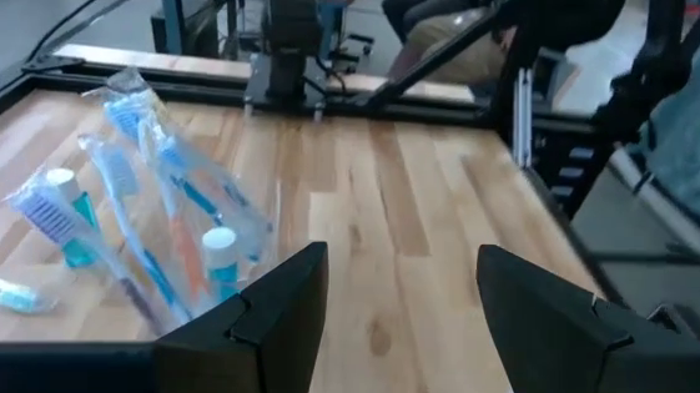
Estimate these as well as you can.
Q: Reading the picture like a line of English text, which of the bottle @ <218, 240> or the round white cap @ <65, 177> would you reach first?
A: the round white cap
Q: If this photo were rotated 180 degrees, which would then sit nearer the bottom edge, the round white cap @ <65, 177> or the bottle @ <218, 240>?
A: the round white cap
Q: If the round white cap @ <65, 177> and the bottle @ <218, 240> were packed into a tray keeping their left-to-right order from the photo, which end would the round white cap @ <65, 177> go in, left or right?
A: left
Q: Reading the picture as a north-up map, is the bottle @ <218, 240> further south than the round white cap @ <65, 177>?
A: yes
